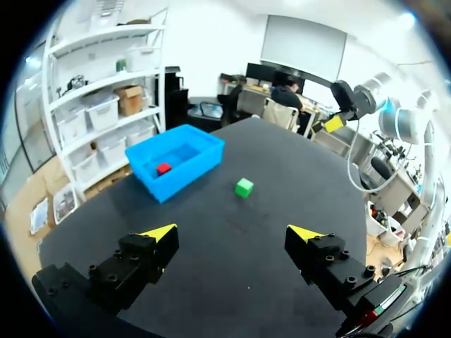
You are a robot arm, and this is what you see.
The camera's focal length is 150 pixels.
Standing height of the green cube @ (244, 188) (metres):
0.029
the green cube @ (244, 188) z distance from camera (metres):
0.340
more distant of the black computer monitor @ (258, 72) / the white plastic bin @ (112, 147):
black computer monitor
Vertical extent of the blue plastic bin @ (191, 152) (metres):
0.070
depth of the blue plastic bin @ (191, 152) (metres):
0.462
